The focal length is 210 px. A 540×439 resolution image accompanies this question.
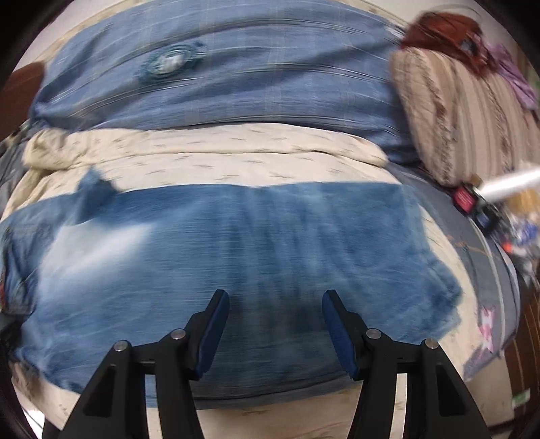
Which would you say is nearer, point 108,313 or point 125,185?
point 108,313

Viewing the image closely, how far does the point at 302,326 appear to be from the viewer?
13.3 cm

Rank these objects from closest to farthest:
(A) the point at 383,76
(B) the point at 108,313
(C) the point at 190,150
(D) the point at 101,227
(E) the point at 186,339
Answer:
(E) the point at 186,339, (B) the point at 108,313, (D) the point at 101,227, (C) the point at 190,150, (A) the point at 383,76

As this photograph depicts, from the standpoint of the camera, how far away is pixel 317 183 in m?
0.200

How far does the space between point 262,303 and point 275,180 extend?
16.3cm

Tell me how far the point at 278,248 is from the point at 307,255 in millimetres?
23

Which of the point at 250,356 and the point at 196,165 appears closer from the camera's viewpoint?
the point at 250,356

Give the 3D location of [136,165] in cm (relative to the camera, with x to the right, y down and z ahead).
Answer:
(-22.0, -11.6, 26.5)

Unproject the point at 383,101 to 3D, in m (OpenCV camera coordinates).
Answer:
(0.261, -0.326, 0.364)

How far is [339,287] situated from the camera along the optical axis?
153 millimetres

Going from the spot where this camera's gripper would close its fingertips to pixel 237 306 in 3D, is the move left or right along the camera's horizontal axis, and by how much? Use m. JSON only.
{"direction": "left", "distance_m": 0.026}

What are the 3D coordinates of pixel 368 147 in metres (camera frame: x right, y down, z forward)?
(0.182, -0.176, 0.344)

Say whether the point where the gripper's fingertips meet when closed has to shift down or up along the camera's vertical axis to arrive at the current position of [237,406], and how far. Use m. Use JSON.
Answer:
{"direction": "down", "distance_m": 0.072}

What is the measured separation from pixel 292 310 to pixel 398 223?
145 mm

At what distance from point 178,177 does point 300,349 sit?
0.243 meters

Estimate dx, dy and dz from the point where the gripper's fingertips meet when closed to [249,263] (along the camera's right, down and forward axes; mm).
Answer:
(-19, -18, 22)

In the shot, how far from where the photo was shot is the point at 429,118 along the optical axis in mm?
271

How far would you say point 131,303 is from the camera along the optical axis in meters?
0.117

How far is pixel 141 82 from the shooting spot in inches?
11.24

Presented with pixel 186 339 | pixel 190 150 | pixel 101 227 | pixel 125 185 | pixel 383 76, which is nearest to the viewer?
pixel 186 339

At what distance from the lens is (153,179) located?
0.786ft

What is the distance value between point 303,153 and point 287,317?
0.830ft

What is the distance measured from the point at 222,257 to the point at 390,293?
14.4 cm

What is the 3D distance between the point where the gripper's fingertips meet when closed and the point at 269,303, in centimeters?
1.5

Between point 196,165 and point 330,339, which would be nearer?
point 330,339

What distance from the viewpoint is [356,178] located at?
0.896ft

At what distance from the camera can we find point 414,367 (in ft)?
0.191
